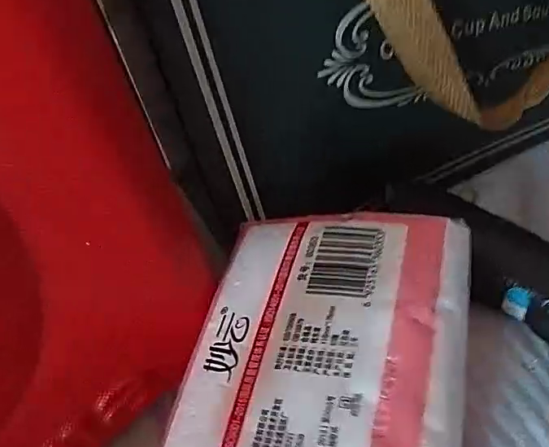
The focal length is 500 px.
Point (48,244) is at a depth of 116 millimeters.
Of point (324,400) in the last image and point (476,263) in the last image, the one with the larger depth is point (476,263) in the last image.
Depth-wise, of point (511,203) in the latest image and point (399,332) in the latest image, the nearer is point (399,332) in the latest image.
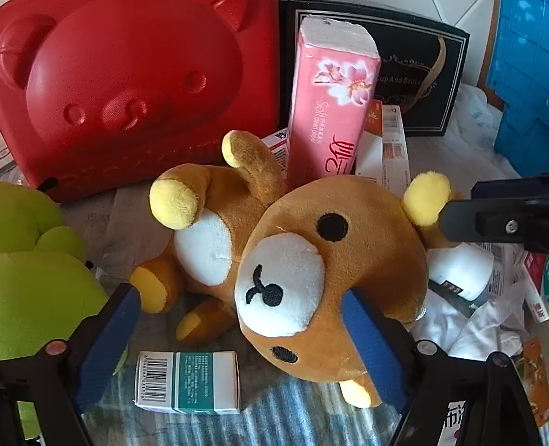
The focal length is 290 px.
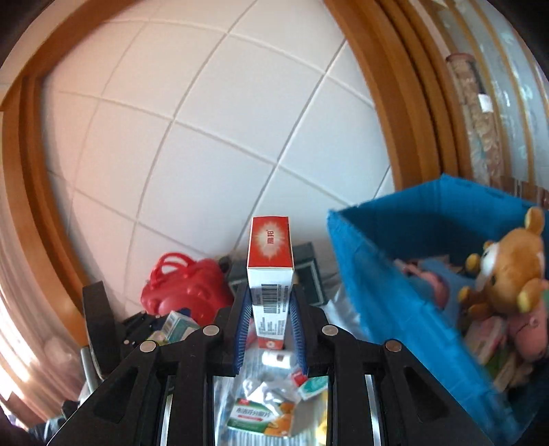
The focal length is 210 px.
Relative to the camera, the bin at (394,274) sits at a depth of 219 millimeters.
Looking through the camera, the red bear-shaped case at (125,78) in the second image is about 182 millimeters away.
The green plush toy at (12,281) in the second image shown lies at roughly 103 millimeters from the camera.
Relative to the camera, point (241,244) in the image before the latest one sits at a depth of 162 millimeters.
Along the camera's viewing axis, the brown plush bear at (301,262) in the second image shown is 120 millimeters out.
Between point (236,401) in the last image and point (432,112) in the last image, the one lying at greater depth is point (432,112) in the last image.
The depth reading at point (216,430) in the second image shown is 149 millimeters.
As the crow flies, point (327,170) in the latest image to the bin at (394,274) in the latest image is 599 millimeters.
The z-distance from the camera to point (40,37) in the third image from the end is 97 millimeters.
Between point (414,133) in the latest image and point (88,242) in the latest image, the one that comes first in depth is point (414,133) in the latest image.
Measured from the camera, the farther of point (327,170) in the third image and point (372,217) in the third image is point (327,170) in the third image.
